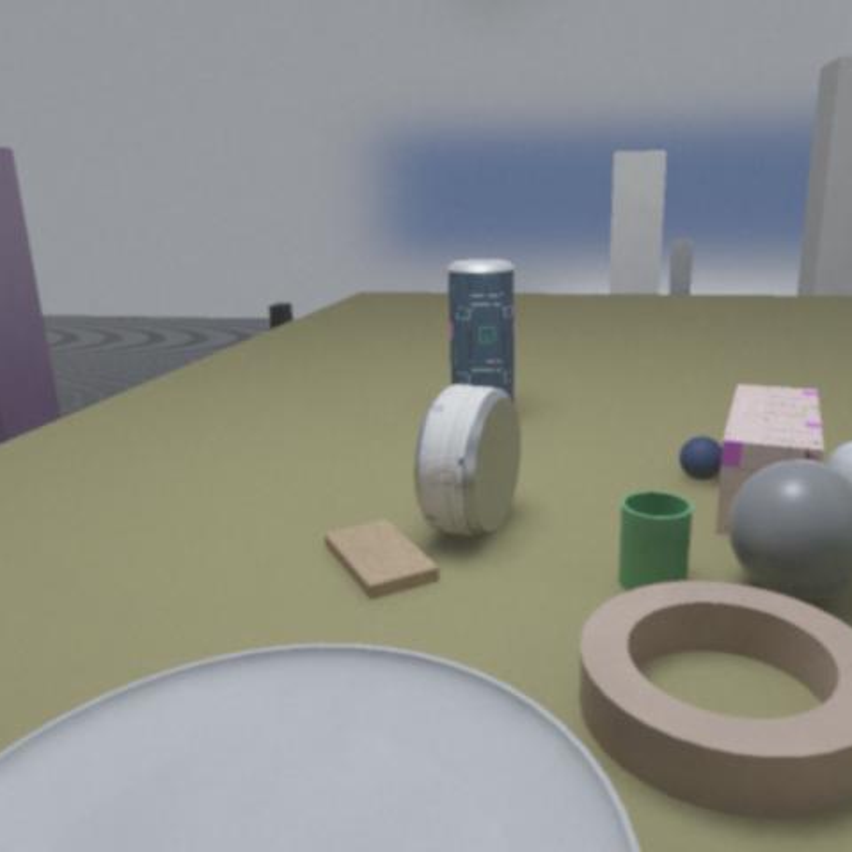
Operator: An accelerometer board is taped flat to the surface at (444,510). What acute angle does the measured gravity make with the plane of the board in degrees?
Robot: about 21°
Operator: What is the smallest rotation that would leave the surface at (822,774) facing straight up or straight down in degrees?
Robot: about 90°
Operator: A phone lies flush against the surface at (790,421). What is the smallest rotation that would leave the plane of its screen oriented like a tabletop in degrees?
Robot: about 0°
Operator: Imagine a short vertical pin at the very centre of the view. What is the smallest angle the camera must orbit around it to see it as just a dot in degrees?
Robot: about 73°
